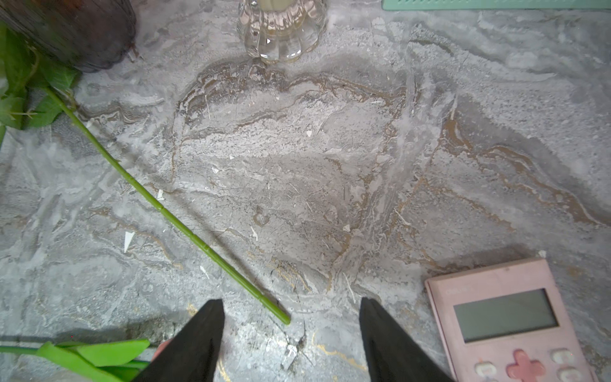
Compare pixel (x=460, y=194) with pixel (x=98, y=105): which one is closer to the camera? Pixel (x=460, y=194).
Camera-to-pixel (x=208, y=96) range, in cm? 22.0 centimeters.
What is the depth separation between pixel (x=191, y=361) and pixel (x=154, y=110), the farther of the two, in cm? 16.6 centimeters.
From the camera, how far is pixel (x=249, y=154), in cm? 20.4 centimeters.
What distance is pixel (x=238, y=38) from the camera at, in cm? 22.7 centimeters.
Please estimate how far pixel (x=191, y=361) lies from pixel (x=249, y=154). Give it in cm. 16.3 centimeters.
